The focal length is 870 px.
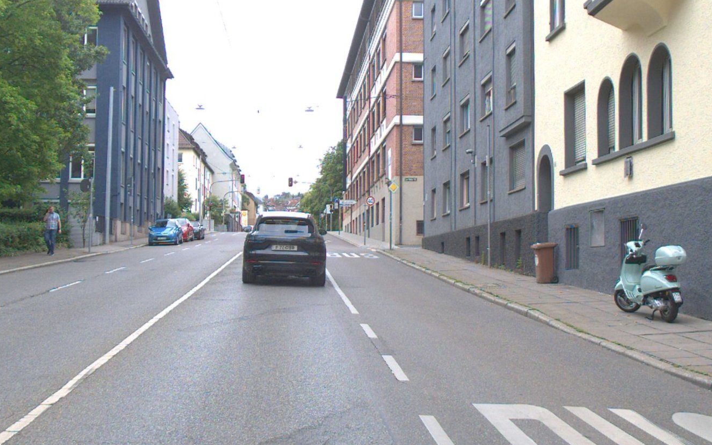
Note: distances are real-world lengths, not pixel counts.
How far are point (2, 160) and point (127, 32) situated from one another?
25.0m

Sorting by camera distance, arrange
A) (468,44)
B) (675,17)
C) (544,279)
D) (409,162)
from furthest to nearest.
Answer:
(409,162)
(468,44)
(544,279)
(675,17)

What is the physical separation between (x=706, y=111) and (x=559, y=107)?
745 cm

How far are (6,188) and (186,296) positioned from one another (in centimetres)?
1752

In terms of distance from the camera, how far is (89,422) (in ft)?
21.1

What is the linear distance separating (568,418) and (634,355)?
13.8 ft

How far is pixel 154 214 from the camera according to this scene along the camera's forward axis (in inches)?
2530

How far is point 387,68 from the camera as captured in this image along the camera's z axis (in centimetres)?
5895

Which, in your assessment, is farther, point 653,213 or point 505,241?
point 505,241

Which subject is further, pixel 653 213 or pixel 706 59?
pixel 653 213

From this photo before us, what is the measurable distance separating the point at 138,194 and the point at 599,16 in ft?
153

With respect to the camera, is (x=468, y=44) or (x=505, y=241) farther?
(x=468, y=44)

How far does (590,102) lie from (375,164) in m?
50.4

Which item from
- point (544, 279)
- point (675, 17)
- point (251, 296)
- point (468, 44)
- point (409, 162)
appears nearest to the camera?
point (675, 17)

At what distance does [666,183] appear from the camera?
50.7 feet

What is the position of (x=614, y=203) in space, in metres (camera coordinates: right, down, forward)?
(5.13, -0.35, 17.65)

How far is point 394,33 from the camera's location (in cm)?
5532

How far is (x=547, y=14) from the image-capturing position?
22.4 m

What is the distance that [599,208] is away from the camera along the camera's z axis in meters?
18.4

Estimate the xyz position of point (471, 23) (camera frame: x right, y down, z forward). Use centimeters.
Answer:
(418, -688, 3171)

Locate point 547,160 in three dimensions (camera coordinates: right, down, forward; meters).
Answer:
(4.93, -1.52, 22.76)

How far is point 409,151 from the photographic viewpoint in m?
53.5

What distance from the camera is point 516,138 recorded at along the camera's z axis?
25.4 m
